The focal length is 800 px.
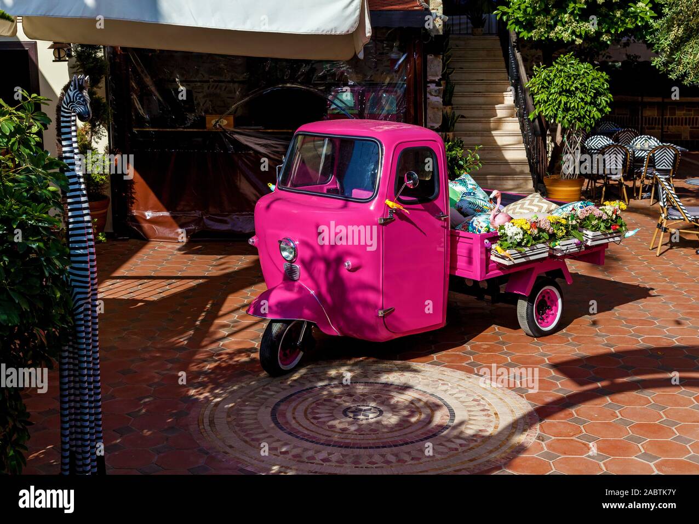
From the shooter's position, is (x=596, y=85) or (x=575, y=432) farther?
(x=596, y=85)

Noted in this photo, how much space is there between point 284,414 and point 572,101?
35.3 ft

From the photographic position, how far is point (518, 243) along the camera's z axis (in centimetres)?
750

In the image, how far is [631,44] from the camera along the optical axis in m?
23.4

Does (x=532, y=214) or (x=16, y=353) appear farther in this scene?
(x=532, y=214)

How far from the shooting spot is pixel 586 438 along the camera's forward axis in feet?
19.2

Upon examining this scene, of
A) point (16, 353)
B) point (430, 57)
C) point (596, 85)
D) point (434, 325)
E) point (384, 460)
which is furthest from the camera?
point (596, 85)

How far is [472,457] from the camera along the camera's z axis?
18.4ft

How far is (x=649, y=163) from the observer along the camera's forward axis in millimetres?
16345

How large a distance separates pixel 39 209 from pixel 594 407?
4.54 meters

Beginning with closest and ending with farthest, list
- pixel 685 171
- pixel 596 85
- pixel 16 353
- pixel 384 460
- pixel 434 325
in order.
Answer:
pixel 16 353
pixel 384 460
pixel 434 325
pixel 596 85
pixel 685 171

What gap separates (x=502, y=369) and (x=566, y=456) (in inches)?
69.3

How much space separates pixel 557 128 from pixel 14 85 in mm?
10727

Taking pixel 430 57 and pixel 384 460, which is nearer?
pixel 384 460

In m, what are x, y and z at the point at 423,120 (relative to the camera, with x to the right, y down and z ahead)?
(1.18, -2.25, 12.70)

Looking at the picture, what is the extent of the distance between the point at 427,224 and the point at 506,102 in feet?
35.4

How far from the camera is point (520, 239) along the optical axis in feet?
24.4

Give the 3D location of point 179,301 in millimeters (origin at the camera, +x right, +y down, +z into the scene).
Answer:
(-1990, 469, 9370)

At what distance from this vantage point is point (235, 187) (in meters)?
12.9

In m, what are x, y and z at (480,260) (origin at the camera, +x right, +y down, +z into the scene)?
(1.21, -0.01, 7.34)

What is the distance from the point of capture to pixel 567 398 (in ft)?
21.6

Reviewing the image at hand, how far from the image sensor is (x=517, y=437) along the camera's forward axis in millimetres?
5906

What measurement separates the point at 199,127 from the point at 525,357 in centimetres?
731
